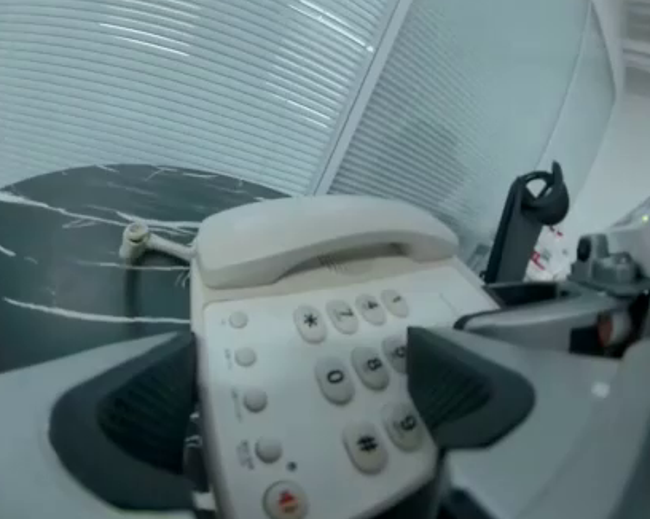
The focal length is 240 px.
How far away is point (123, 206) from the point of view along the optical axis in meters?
0.237

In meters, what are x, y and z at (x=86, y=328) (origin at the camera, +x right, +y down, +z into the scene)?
(-0.166, 0.058, 0.123)

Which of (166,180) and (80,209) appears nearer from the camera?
(80,209)

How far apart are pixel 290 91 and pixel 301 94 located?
0.030 m

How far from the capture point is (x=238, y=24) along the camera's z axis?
35.0 centimetres

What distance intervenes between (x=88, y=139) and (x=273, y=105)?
1.555 ft

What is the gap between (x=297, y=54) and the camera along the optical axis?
1.434 ft

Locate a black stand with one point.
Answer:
(524, 217)

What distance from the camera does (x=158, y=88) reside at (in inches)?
14.57

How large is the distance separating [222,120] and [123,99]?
0.245 metres

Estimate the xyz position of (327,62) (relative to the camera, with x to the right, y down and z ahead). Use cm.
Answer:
(2.0, -47.8, 47.1)

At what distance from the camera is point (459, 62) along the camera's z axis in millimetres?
576

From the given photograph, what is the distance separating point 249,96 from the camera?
0.461 metres

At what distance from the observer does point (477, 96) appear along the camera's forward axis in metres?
0.672

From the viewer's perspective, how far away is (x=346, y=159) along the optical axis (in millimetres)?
643

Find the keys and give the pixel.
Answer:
(362, 366)

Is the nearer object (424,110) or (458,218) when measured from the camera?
(424,110)

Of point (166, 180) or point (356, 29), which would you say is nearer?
point (166, 180)

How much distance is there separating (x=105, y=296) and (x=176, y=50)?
0.540m
